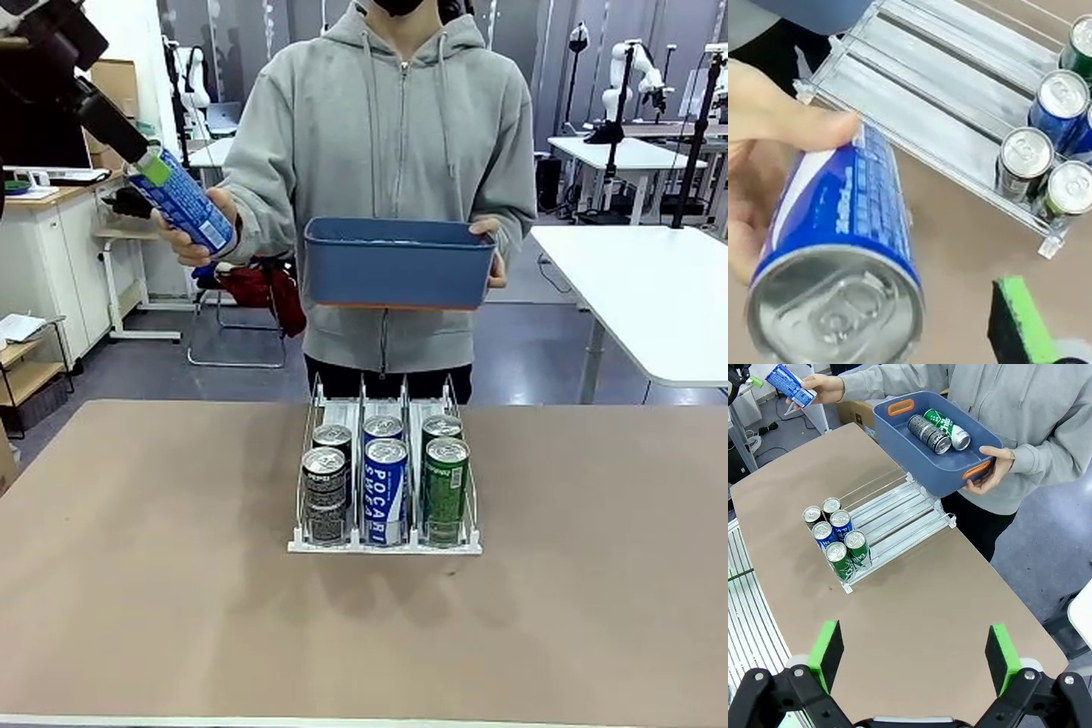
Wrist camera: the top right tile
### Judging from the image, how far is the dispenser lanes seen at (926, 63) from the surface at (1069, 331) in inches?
14.8

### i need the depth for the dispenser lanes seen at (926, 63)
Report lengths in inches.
26.4

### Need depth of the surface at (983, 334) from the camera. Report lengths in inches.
23.2

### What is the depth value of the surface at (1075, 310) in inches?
23.1

